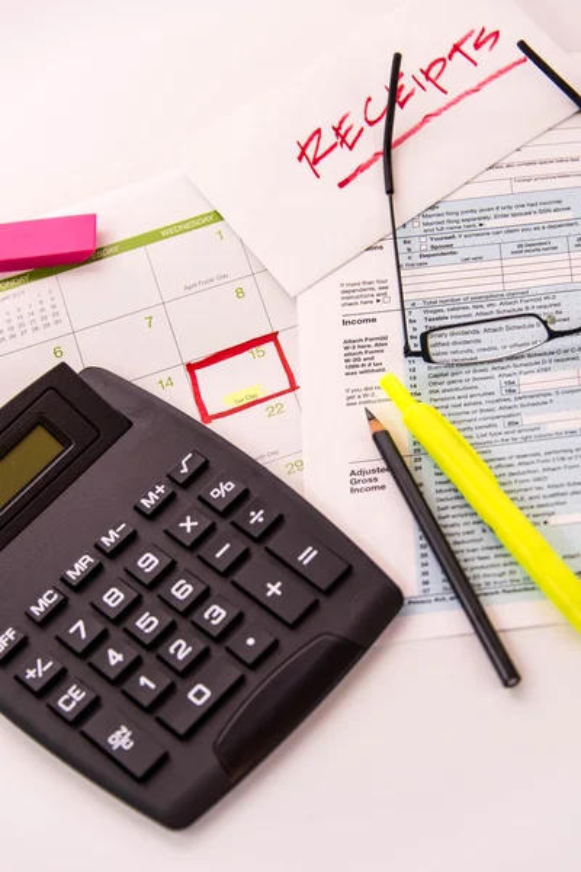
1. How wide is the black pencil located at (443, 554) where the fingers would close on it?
6 mm.
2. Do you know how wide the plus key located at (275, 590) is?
16 mm.
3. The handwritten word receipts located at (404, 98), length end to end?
118 mm.
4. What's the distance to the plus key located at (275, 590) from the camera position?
516 mm.
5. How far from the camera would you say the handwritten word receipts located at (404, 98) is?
627 mm.
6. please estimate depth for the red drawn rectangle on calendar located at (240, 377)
587 mm.
